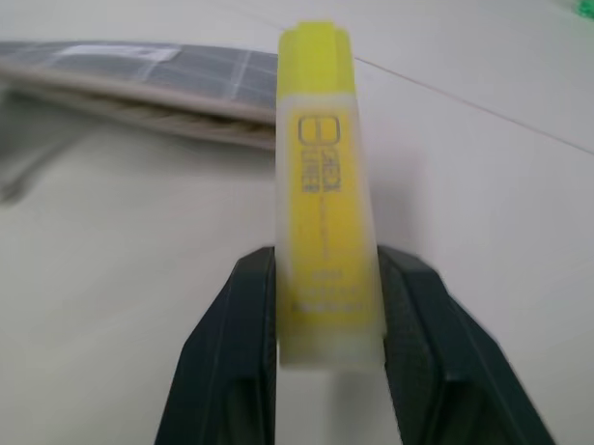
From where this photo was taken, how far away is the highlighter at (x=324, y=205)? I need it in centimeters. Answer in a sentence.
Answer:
In this image, the depth of the highlighter at (x=324, y=205) is roughly 9.4 cm.
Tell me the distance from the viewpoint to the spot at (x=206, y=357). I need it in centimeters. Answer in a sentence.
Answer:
The depth of the spot at (x=206, y=357) is 6.2 cm.
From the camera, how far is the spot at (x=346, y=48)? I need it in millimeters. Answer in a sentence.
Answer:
The range from the camera to the spot at (x=346, y=48) is 123 mm.
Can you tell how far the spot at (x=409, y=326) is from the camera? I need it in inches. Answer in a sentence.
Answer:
From where the picture was taken, the spot at (x=409, y=326) is about 2.7 in away.
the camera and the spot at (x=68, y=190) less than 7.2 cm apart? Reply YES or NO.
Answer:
NO
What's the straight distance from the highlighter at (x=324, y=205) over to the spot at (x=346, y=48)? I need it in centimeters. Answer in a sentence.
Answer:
The straight-line distance between the highlighter at (x=324, y=205) and the spot at (x=346, y=48) is 6.0 cm.
